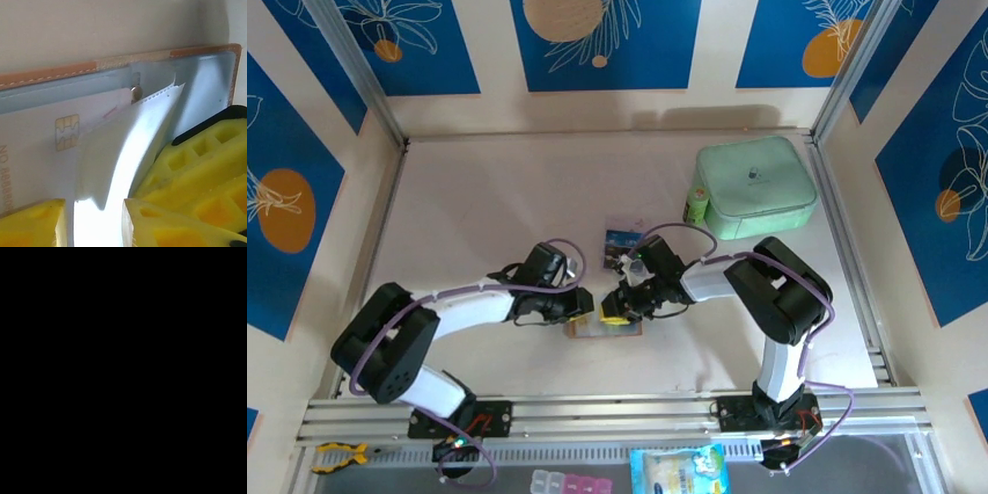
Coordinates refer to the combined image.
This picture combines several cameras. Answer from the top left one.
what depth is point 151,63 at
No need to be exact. about 114 millimetres
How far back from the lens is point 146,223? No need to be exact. about 75 millimetres
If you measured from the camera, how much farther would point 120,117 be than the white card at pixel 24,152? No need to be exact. about 24 millimetres
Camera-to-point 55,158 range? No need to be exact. about 94 millimetres
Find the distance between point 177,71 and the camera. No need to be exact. about 126 millimetres
